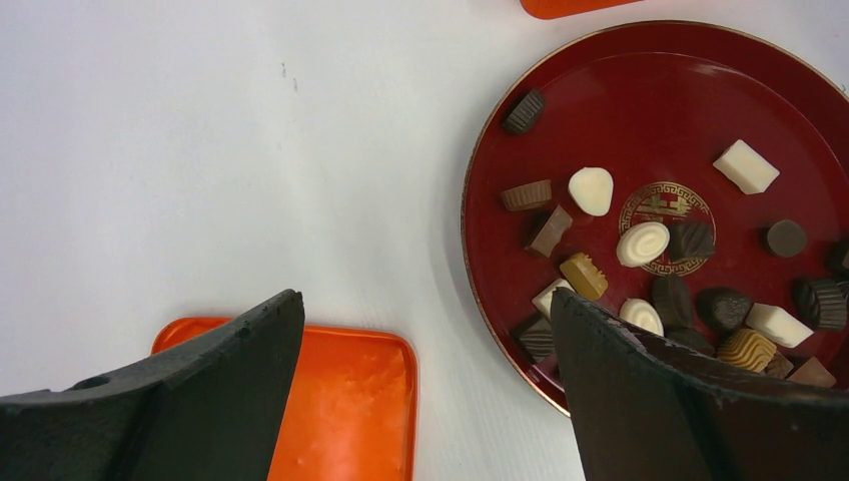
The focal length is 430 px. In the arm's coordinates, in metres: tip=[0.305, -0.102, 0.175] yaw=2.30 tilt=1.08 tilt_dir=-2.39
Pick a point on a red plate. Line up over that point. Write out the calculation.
Red plate: pixel (662, 89)
Where the gripper would land: (438, 311)
Gap right in the picture ≈ 0.173 m
Gap up in the picture ≈ 0.166 m
Picture right, in the arm's axes = (cos(yaw), sin(yaw)) = (cos(2.30), sin(2.30)) = (-0.666, 0.746)
Picture up, in the arm's axes = (-sin(yaw), cos(yaw)) = (-0.746, -0.666)
Move = gap right · picture right + gap up · picture up = 0.173 · (-0.666, 0.746) + 0.166 · (-0.746, -0.666) = (-0.239, 0.019) m
Goal = tip + move = (0.305, -0.102) + (-0.239, 0.019) = (0.066, -0.083) m
Length of the move = √((-0.239)² + 0.019²) = 0.240 m
Lined up before the move (within 0.02 m)? 0.240 ≥ 0.02, so no
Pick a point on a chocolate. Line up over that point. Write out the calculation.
Chocolate: pixel (670, 293)
Where the gripper would land: (438, 311)
Gap right in the picture ≈ 0.156 m
Gap up in the picture ≈ 0.009 m
Picture right, in the arm's axes = (cos(yaw), sin(yaw)) = (cos(2.30), sin(2.30)) = (-0.666, 0.746)
Picture up, in the arm's axes = (-sin(yaw), cos(yaw)) = (-0.746, -0.666)
Move = gap right · picture right + gap up · picture up = 0.156 · (-0.666, 0.746) + 0.009 · (-0.746, -0.666) = (-0.111, 0.110) m
Goal = tip + move = (0.305, -0.102) + (-0.111, 0.110) = (0.194, 0.008) m
Length of the move = √((-0.111)² + 0.110²) = 0.156 m
Lined up before the move (within 0.02 m)? 0.156 ≥ 0.02, so no
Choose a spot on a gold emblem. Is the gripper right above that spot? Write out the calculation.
Gold emblem: pixel (664, 202)
Where the gripper would land: (438, 311)
Gap right in the picture ≈ 0.166 m
Gap up in the picture ≈ 0.076 m
Picture right, in the arm's axes = (cos(yaw), sin(yaw)) = (cos(2.30), sin(2.30)) = (-0.666, 0.746)
Picture up, in the arm's axes = (-sin(yaw), cos(yaw)) = (-0.746, -0.666)
Move = gap right · picture right + gap up · picture up = 0.166 · (-0.666, 0.746) + 0.076 · (-0.746, -0.666) = (-0.167, 0.073) m
Goal = tip + move = (0.305, -0.102) + (-0.167, 0.073) = (0.138, -0.029) m
Length of the move = √((-0.167)² + 0.073²) = 0.182 m
Lined up (within 0.02 m)? 0.182 ≥ 0.02, so no
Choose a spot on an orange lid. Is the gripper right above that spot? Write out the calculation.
Orange lid: pixel (345, 440)
Where the gripper would land: (438, 311)
Gap right in the picture ≈ -0.064 m
Gap up in the picture ≈ -0.086 m
Picture right, in the arm's axes = (cos(yaw), sin(yaw)) = (cos(2.30), sin(2.30)) = (-0.666, 0.746)
Picture up, in the arm's axes = (-sin(yaw), cos(yaw)) = (-0.746, -0.666)
Move = gap right · picture right + gap up · picture up = -0.064 · (-0.666, 0.746) + (-0.086) · (-0.746, -0.666) = (0.107, 0.010) m
Goal = tip + move = (0.305, -0.102) + (0.107, 0.010) = (0.412, -0.092) m
Length of the move = √(0.107² + 0.010²) = 0.107 m
Lined up (within 0.02 m)? 0.107 ≥ 0.02, so no
